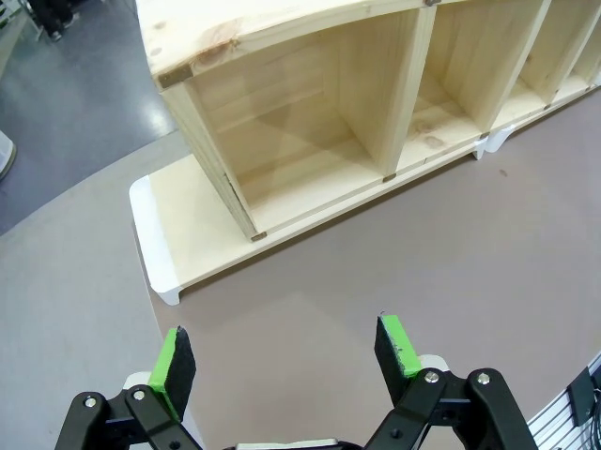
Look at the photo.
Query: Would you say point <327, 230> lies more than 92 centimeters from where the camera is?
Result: no
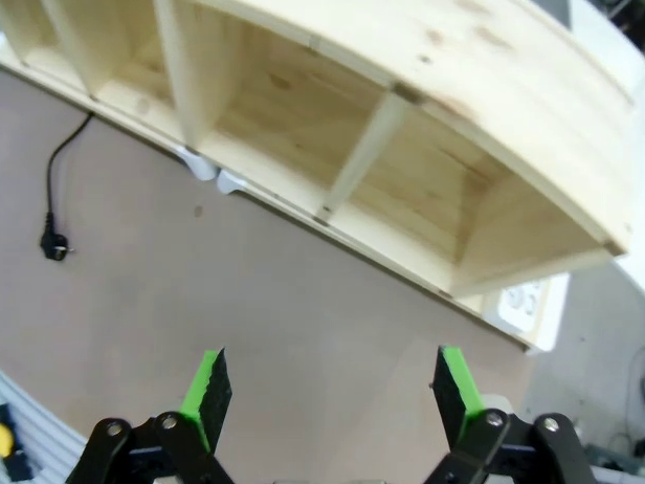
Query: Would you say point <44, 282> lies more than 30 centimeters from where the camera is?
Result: yes
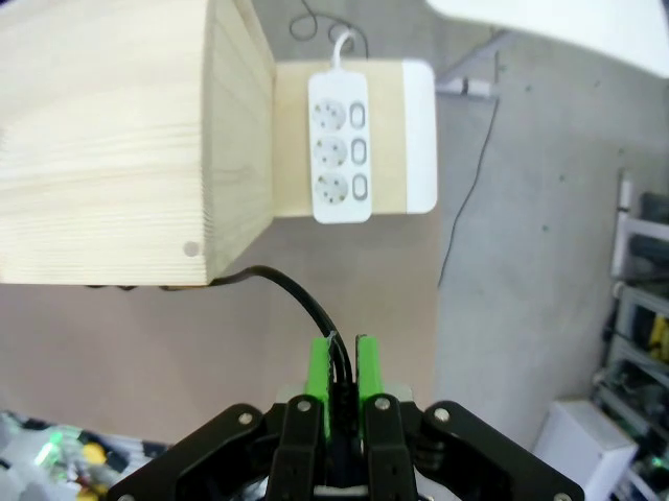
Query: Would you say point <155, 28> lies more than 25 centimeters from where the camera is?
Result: no
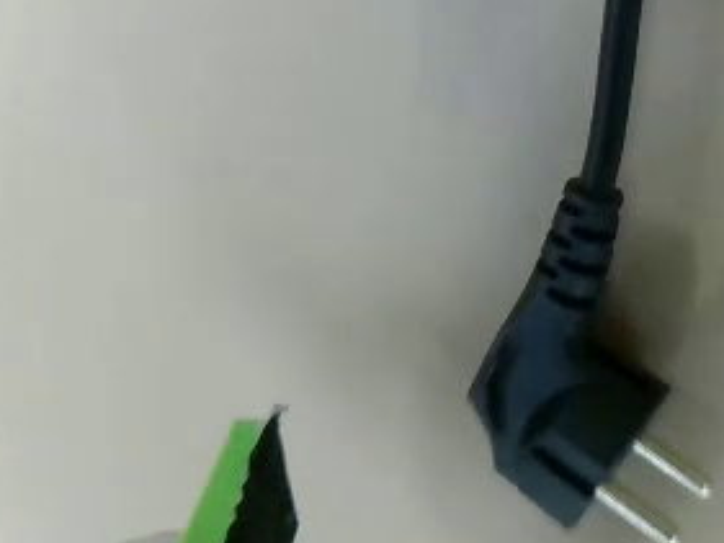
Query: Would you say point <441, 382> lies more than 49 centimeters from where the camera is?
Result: no
